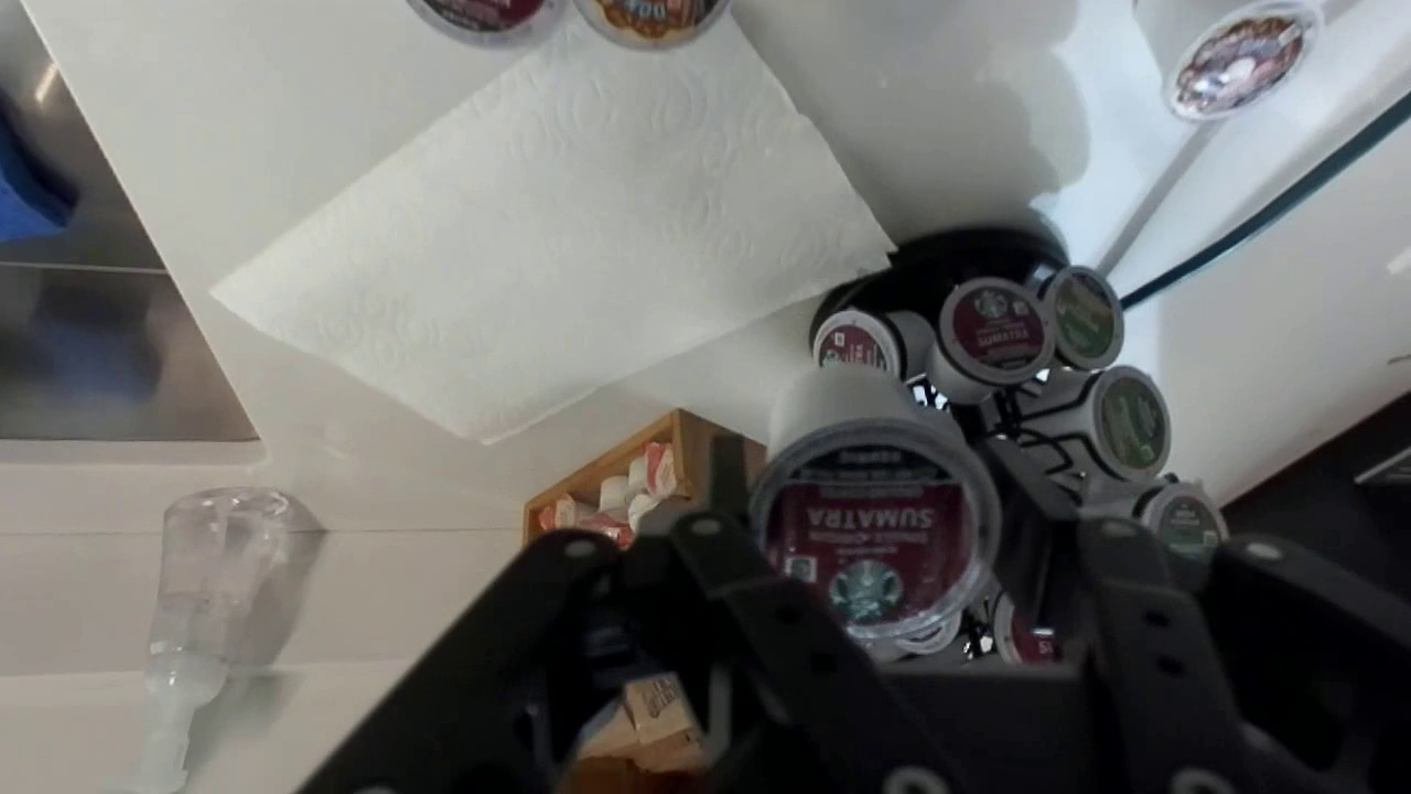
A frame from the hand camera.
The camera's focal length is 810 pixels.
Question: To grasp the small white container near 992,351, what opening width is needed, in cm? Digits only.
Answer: 4.9

